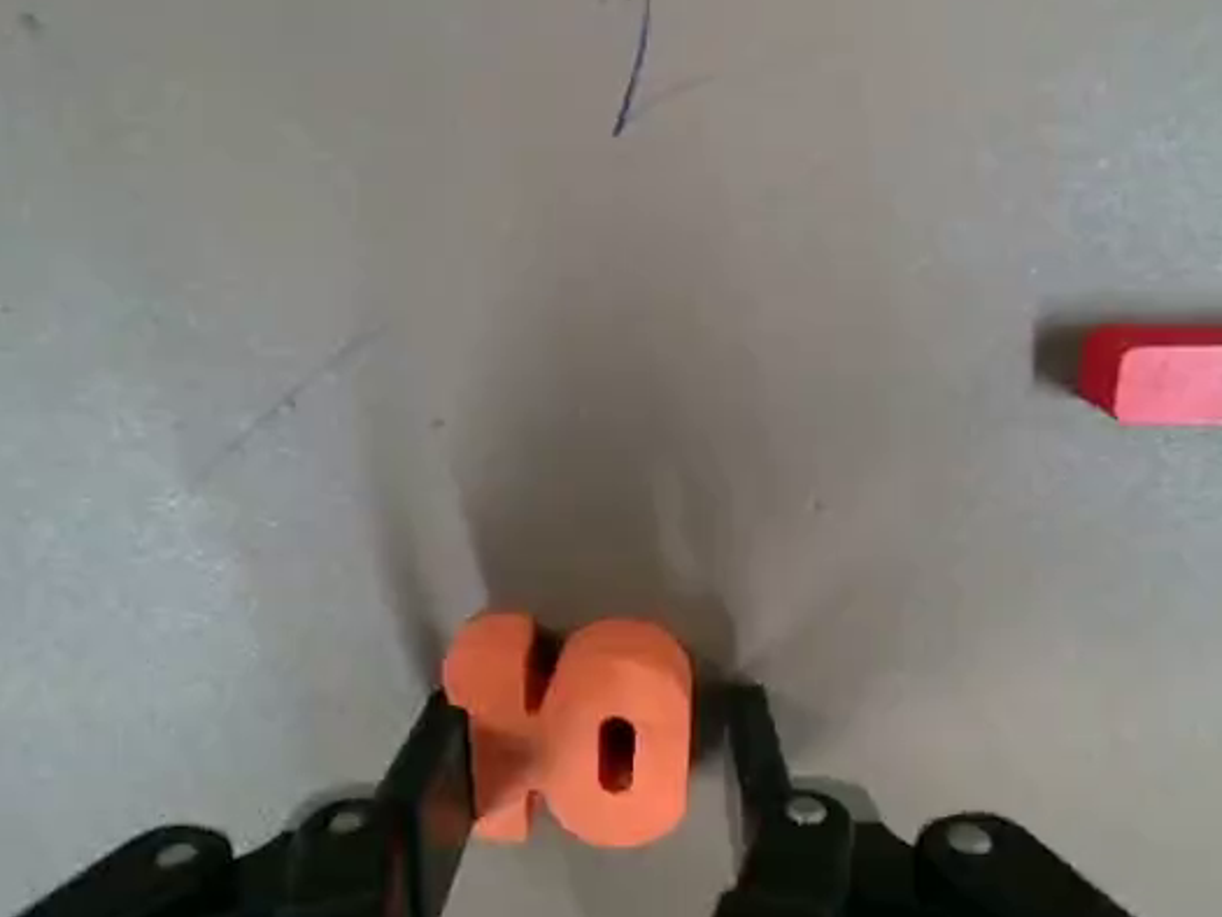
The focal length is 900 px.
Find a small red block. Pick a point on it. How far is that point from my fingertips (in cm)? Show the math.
Where the fingertips would meet: at (602, 727), depth ≈ 15.6 cm
Small red block: at (1153, 373), depth ≈ 12.3 cm
Forward = object depth − fingertip depth = 12.3 − 15.6 = -3.3 cm
Right of the fingertips ≈ 7.7 cm
Down from the fingertips ≈ -6.0 cm
Straight-line distance = √(forward² + right² + down²) = √((-3.3)² + 7.7² + (-6.0)²) = 10.3 cm
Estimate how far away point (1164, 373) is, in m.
0.123
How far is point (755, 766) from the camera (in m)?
0.120
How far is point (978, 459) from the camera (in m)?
0.140
